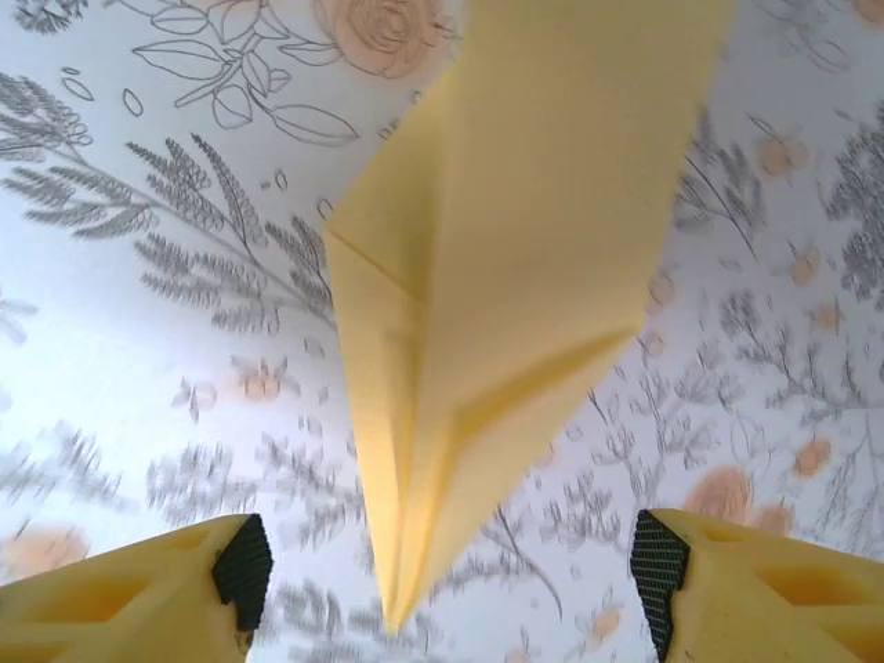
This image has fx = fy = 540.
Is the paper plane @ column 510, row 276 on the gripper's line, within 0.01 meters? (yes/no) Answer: No
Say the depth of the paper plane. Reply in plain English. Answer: The estimated depth of the paper plane from the camera is 0.159 meters.
